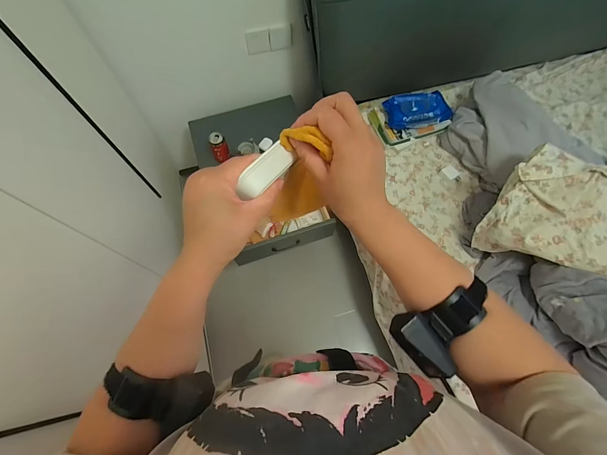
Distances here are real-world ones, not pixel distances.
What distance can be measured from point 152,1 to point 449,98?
1.25 meters

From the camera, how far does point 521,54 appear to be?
1190 millimetres

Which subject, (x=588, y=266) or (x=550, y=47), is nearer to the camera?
(x=588, y=266)

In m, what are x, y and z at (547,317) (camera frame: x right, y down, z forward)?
(0.663, 0.244, 0.817)

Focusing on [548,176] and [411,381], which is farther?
[548,176]

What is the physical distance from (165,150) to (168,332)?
122.1 centimetres

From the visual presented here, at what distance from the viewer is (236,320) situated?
4.789 ft

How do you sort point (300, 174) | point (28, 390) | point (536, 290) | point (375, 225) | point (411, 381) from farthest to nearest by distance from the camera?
point (536, 290) > point (28, 390) > point (300, 174) > point (375, 225) > point (411, 381)

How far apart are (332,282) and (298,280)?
17.1 cm

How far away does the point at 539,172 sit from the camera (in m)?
0.82

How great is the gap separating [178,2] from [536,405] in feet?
5.23

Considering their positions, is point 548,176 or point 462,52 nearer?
point 548,176

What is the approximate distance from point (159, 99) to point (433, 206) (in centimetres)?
119.7

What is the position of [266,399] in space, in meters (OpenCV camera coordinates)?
(-0.029, 0.134, 0.234)

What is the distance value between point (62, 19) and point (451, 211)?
134.3 cm

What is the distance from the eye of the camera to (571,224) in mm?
794

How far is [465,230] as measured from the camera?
3.305 feet

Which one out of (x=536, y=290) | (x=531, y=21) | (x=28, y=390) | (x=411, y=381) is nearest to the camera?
(x=411, y=381)

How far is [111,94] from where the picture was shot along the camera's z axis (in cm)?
105.5

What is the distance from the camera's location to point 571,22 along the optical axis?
3.655 feet

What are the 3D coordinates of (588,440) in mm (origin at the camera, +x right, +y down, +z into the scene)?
(202, 151, 213)

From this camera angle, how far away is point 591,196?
786 millimetres

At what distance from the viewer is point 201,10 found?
1273 mm
